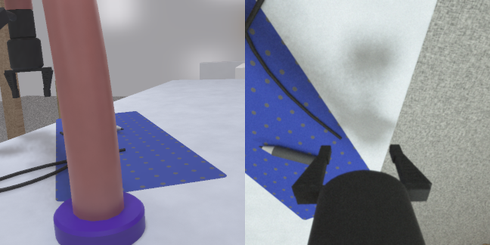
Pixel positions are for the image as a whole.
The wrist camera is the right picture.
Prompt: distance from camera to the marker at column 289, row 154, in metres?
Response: 0.252 metres

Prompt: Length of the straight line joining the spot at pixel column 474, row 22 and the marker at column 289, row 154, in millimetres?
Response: 984 millimetres

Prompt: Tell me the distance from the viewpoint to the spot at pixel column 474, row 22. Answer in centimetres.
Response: 75.0 centimetres

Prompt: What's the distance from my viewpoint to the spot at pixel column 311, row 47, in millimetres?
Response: 191 millimetres

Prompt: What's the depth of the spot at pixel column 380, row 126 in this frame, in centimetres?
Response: 25.4 centimetres

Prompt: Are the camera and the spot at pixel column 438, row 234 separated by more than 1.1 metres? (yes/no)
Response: Yes

